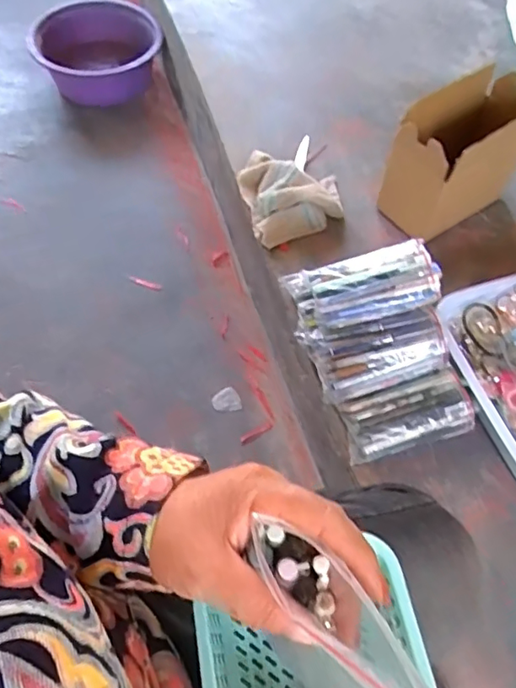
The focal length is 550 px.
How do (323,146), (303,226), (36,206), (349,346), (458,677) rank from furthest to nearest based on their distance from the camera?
(36,206) > (323,146) > (303,226) > (349,346) > (458,677)

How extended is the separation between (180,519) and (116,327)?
78.0 centimetres

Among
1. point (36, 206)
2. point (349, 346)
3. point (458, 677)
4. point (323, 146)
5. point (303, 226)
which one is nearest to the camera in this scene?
point (458, 677)

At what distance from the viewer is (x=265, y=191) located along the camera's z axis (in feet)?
2.813

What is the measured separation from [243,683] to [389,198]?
688 millimetres

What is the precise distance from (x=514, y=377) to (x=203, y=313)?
530 mm

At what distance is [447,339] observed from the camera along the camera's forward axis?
2.217 feet

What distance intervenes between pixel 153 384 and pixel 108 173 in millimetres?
492

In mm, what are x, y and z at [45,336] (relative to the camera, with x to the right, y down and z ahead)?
(-383, -13, 991)

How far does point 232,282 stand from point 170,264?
0.120m

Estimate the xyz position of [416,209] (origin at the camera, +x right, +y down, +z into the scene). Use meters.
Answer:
(0.235, -0.200, 0.819)

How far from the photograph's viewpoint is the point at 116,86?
1.229m

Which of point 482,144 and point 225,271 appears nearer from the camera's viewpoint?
point 482,144

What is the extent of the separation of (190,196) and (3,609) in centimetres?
101.1

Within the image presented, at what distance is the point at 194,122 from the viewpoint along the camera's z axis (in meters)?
1.157

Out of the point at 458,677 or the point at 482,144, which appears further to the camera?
the point at 482,144

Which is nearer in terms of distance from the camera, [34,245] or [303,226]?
[303,226]

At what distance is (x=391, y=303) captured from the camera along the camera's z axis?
67.6 cm

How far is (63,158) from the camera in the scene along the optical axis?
1208 millimetres

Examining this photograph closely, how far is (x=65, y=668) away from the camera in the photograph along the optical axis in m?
0.198

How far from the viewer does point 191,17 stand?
112.0cm

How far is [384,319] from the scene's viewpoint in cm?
69.2

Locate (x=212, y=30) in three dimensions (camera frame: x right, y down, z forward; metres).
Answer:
(-0.093, -0.647, 1.140)
